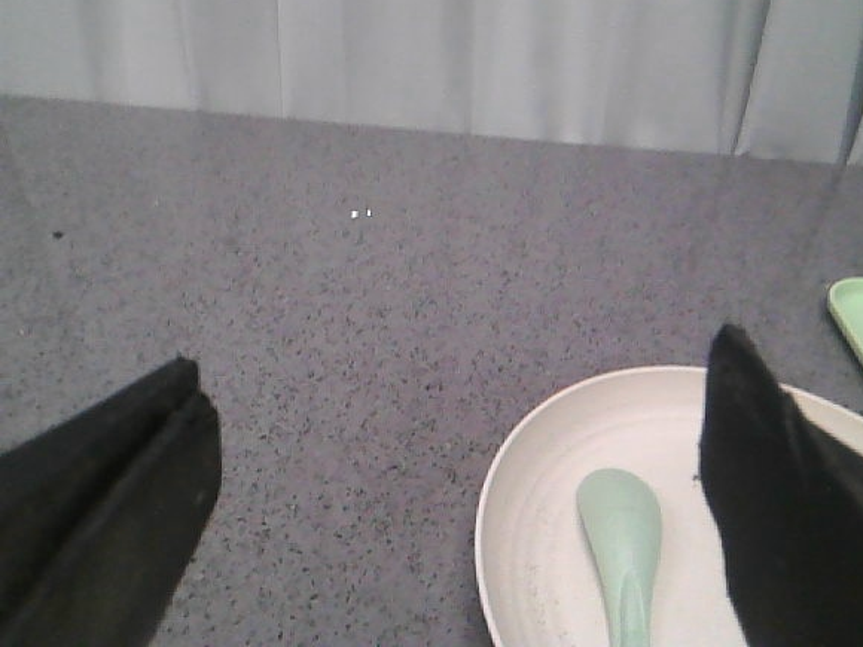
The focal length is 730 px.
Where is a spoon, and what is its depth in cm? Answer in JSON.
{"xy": [619, 509], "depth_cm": 32.5}
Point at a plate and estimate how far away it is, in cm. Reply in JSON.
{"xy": [633, 420], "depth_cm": 37.9}
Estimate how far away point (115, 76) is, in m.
0.716
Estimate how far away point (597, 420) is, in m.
0.372
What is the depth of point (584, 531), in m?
0.332
